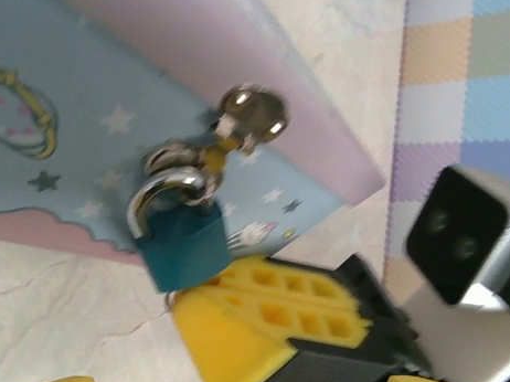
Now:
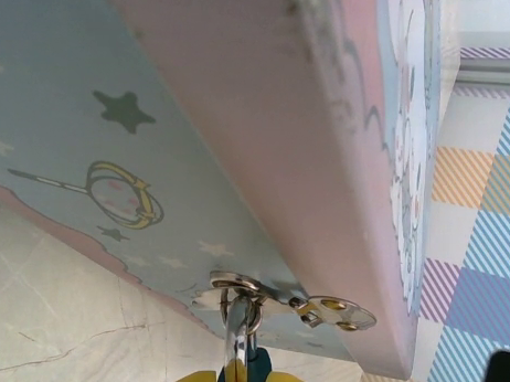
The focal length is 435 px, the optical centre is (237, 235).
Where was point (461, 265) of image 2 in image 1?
[460, 141]
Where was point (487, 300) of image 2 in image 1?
[493, 168]
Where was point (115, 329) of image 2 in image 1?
[66, 261]
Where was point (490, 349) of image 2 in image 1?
hidden
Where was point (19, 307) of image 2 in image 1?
out of view
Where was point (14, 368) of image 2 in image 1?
out of view
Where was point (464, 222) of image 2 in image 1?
[454, 97]
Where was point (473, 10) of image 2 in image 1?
out of view
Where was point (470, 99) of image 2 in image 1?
out of view
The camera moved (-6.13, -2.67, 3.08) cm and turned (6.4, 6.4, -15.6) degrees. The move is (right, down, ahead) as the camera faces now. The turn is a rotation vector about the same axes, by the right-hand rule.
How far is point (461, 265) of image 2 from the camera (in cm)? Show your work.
In image 1: (460, 141)
Lens distortion: small
Without the rotation = (460, 141) rotated by (-6.4, -6.4, 15.6) degrees = (410, 247)
Shift in x = 410 - 461 = -51 px
Pixels from centre = 410 - 237 = 173 px
Depth = (focal length · move right - pixels from centre · move ahead) / shift = (435 · (-6.13) - 173 · 3.08) / (-51) = (-2666.55 - 532.84) / (-51) = -3199.39 / (-51) = 62.7 cm
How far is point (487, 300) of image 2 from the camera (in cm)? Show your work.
In image 1: (493, 168)
Lens distortion: small
Without the rotation = (493, 168) rotated by (-6.4, -6.4, 15.6) degrees = (433, 279)
Shift in x = 433 - 487 = -54 px
Pixels from centre = 433 - 237 = 196 px
Depth = (focal length · move right - pixels from centre · move ahead) / shift = (435 · (-6.13) - 196 · 3.08) / (-54) = (-2666.55 - 603.68) / (-54) = -3270.23 / (-54) = 60.6 cm
